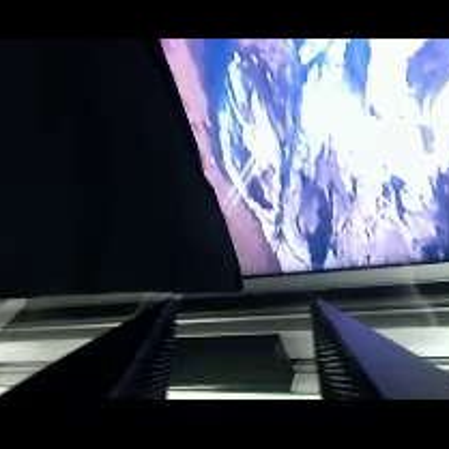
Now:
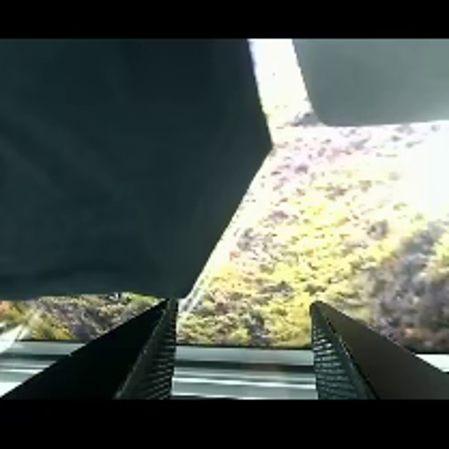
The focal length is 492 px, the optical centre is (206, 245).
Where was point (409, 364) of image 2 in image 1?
on the gripper
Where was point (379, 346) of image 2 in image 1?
on the gripper
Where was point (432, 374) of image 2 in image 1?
on the gripper
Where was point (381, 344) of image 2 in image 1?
on the gripper
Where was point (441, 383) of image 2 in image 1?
on the gripper
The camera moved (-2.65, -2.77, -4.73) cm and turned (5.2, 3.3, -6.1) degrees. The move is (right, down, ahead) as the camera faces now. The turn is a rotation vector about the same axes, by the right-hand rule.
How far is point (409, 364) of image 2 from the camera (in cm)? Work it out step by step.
Match in image 1: it moves with the camera, so can't triangulate
Depth by eye ≈ 11.9 cm
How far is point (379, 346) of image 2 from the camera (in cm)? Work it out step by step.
Match in image 1: it moves with the camera, so can't triangulate
Depth by eye ≈ 13.0 cm
